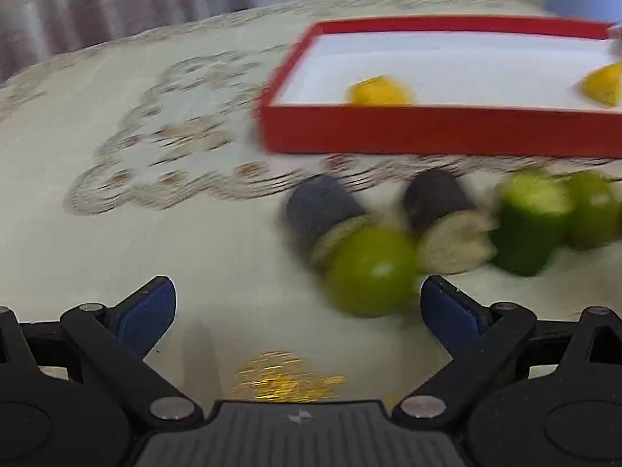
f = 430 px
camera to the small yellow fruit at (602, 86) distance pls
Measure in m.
0.252 m
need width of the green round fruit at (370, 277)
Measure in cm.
3.3 cm
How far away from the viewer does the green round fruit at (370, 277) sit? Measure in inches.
5.6 in
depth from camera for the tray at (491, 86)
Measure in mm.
300 mm
